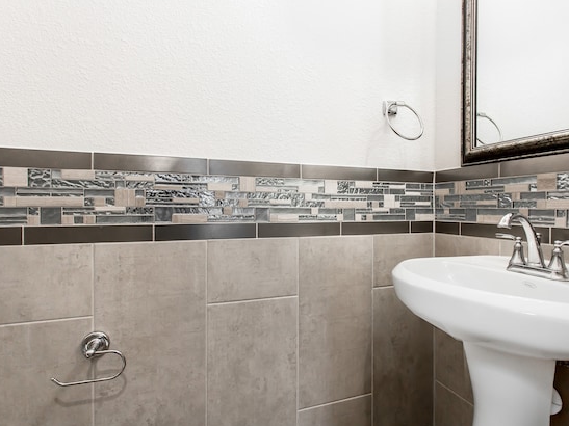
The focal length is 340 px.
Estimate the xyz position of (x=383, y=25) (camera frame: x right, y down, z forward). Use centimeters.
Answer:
(37, -71, 125)

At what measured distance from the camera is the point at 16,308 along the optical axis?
35.8 inches

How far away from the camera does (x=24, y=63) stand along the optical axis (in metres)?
0.92

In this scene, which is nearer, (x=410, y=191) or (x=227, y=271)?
(x=227, y=271)

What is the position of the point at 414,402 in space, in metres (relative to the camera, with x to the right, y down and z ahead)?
(0.51, 0.74, 1.28)

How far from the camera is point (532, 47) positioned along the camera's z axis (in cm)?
99

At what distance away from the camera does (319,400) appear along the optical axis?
116 centimetres

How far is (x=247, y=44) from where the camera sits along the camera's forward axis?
1.09m

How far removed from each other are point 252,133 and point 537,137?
0.86 meters

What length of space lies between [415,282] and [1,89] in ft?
3.70

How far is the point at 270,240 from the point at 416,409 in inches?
35.1

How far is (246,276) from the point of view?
3.57ft

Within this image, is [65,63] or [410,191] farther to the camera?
[410,191]

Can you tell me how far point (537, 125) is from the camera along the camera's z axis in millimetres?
961

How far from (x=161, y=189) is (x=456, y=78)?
1.11 metres

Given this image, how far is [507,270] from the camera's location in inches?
35.8

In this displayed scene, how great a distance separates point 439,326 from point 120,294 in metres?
0.84

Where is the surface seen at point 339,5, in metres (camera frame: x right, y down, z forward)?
(0.20, -0.74, 1.20)

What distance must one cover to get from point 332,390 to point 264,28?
4.10 feet

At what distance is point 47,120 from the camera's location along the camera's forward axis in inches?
36.7
